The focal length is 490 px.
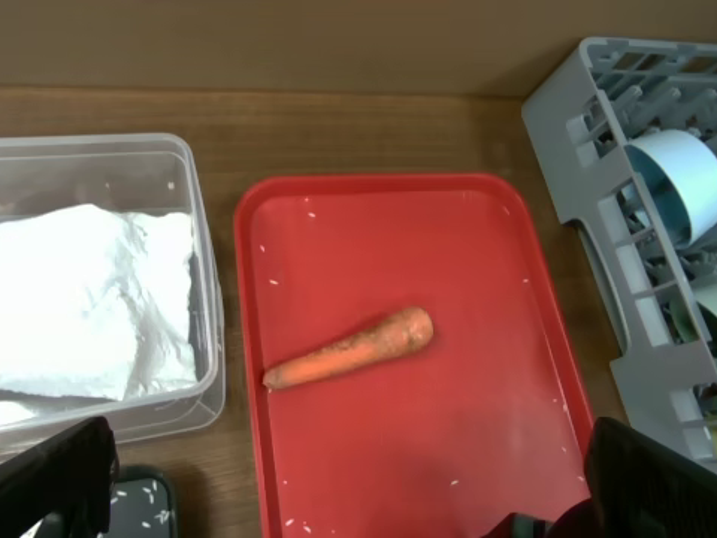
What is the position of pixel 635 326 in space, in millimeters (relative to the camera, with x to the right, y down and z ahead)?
(257, 53, 448)

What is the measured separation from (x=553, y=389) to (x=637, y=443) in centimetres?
40.5

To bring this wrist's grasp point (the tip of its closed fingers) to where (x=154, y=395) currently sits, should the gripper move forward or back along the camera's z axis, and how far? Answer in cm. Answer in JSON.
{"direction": "forward", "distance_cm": 22.1}

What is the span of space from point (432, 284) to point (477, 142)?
7.39 inches

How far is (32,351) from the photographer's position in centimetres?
31.3

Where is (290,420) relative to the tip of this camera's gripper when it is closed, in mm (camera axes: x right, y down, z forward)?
(-53, 87, 292)

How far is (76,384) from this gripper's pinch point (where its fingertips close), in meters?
0.286

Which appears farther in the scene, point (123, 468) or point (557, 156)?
point (557, 156)

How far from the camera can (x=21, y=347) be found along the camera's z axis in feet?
1.034

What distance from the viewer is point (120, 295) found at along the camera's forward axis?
13.64 inches

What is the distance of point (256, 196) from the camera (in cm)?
44.3

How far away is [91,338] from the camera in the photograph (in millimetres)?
323

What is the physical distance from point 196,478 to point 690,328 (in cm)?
41.8

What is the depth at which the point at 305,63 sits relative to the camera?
0.474 m

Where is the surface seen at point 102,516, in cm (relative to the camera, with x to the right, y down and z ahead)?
(-4.9, 4.7, 9.1)

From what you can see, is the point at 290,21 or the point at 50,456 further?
the point at 290,21

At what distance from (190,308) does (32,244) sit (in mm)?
120

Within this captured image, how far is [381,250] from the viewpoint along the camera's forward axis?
463mm

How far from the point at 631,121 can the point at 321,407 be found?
1.570ft

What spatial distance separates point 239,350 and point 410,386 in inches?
5.84

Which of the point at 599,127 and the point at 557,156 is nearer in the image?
the point at 599,127

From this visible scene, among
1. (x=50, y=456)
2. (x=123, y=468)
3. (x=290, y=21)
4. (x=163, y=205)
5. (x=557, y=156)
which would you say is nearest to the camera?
(x=50, y=456)

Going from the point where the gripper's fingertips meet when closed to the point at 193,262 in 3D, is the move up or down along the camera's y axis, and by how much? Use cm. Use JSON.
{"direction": "up", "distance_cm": 4.0}

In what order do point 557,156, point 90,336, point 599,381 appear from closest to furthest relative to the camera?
1. point 90,336
2. point 599,381
3. point 557,156

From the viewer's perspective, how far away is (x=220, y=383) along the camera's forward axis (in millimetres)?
382

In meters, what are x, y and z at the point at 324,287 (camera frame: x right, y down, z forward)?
(-0.030, 0.017, 0.436)

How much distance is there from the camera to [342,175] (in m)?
0.467
